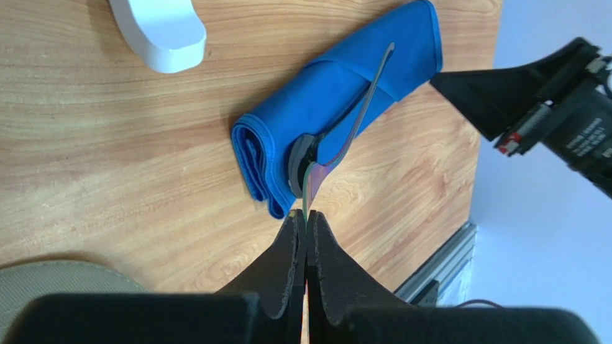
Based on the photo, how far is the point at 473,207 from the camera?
78.4 cm

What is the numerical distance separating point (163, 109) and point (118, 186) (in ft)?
0.15

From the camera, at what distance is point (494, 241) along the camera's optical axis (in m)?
0.78

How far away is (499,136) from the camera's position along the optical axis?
13.23 inches

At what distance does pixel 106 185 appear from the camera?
20.0cm

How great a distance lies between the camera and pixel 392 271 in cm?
51.7

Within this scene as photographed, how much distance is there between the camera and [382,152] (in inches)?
16.64

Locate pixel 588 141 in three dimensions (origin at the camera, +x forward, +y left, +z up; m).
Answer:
(0.304, -0.215, 0.023)

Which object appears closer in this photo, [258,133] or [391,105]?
[258,133]

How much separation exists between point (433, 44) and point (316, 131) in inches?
6.65

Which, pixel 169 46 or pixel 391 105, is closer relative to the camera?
pixel 169 46

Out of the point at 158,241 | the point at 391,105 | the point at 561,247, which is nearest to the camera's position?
the point at 158,241

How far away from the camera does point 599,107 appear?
0.30 metres

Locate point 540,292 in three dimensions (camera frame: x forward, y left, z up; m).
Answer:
(0.759, -0.448, -0.229)

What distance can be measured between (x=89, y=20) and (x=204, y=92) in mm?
71

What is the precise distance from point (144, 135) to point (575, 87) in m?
0.30

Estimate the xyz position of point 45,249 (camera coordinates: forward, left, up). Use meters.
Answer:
(0.185, 0.120, -0.036)

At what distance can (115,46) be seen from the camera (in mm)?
189

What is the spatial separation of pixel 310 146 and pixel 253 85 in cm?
6.2

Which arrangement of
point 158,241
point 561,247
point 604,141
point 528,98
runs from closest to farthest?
point 158,241, point 604,141, point 528,98, point 561,247

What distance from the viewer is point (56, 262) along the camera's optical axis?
0.18 metres

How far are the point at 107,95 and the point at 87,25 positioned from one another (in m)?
0.03

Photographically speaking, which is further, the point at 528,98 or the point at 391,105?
the point at 391,105
